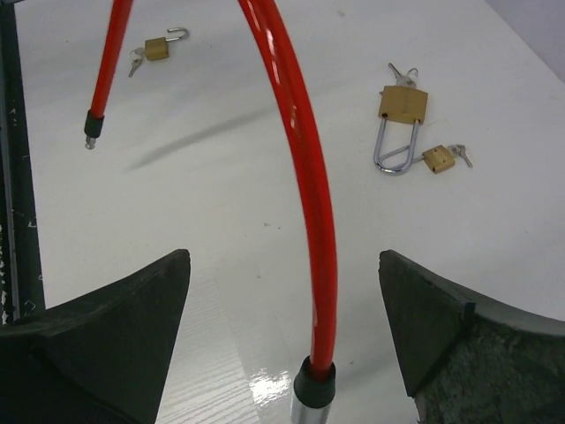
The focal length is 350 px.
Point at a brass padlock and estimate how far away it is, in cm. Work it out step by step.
Position in the image: (438, 158)
Opposite edges: (427, 164), (450, 153)
Span in pixels = sqrt((450 - 427)**2 + (164 - 153)**2) = 25 px
Actual span ~ 3.0 cm
Depth = focal length * actual span / span in pixels = 350 * 3.0 / 25 = 42.0 cm
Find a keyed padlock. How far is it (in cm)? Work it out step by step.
Position in the image: (155, 49)
Opposite edges: (144, 55), (188, 32)
Span in pixels = sqrt((188 - 144)**2 + (55 - 32)**2) = 50 px
Actual span ~ 7.8 cm
Depth = focal length * actual span / span in pixels = 350 * 7.8 / 50 = 54.6 cm
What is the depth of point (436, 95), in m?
0.455
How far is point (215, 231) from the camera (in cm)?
40.5
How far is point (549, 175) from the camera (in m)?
0.400
